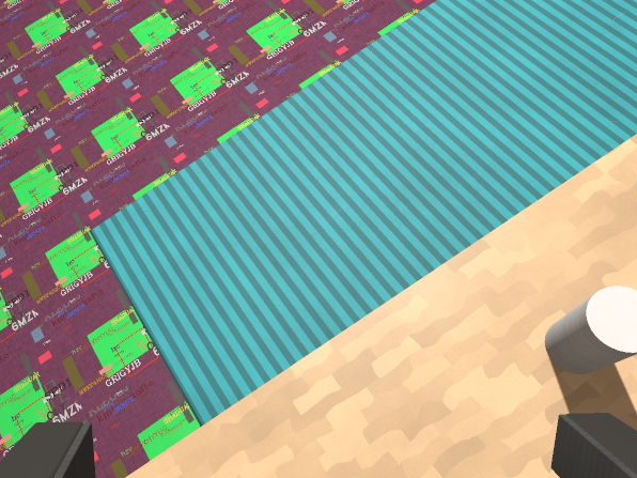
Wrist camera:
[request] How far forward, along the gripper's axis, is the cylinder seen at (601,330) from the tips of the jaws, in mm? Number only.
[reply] 135
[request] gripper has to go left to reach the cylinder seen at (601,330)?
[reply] No
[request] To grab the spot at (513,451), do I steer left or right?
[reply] right
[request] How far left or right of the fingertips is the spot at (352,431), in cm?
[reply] right 4.9
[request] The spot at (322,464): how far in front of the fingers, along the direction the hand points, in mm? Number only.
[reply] 175
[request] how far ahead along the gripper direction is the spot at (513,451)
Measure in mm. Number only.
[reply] 159
